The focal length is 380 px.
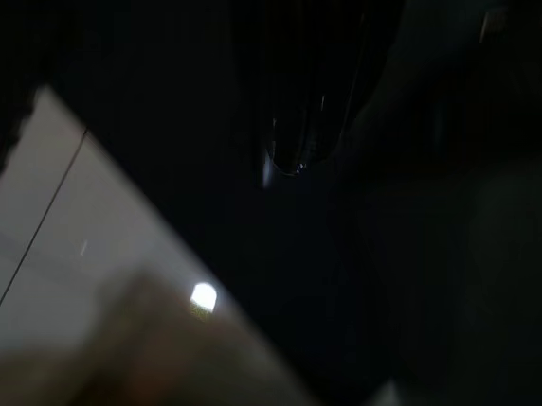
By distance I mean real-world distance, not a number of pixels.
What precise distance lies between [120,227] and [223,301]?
0.212m

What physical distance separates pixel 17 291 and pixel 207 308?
0.322 m

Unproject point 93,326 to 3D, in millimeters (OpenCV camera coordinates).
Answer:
(-305, 214, 626)

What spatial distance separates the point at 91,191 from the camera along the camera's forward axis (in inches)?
24.36

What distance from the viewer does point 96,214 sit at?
0.618m

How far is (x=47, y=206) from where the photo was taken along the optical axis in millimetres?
616

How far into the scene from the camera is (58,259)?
0.615 m

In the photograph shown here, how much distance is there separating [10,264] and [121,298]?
19.4 cm

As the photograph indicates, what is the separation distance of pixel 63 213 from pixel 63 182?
0.172 ft

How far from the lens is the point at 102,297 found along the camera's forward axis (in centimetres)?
62.0

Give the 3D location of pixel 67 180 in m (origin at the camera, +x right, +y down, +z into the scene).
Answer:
(-0.340, -0.038, 0.618)

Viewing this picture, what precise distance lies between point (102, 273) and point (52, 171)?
0.626 feet

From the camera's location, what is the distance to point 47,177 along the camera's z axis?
617 mm

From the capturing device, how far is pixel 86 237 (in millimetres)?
617

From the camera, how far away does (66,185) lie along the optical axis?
0.617 metres

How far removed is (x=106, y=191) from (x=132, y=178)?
4.8cm

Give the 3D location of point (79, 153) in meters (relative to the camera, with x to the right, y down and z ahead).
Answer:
(-0.320, -0.082, 0.619)

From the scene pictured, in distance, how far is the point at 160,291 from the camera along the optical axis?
24.58 inches
